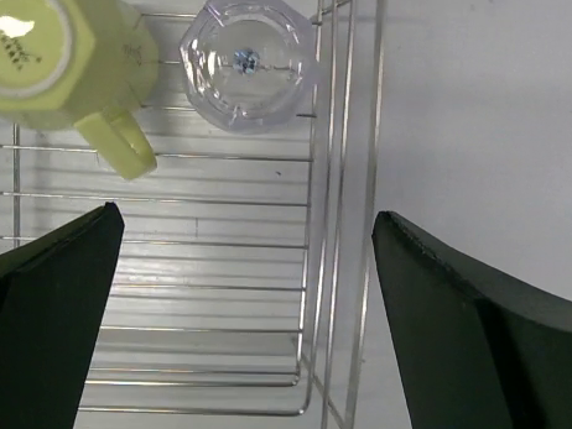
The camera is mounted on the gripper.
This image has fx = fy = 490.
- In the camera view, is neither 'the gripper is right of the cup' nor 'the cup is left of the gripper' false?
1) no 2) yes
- 2
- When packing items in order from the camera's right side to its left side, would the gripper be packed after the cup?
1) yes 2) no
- 2
